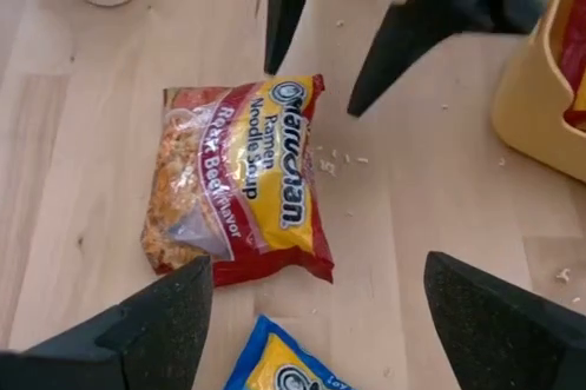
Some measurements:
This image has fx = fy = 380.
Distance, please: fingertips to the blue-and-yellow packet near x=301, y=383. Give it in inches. 4.5
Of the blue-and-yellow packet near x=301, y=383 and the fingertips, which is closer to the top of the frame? the fingertips
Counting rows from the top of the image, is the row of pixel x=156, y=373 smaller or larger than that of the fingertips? larger
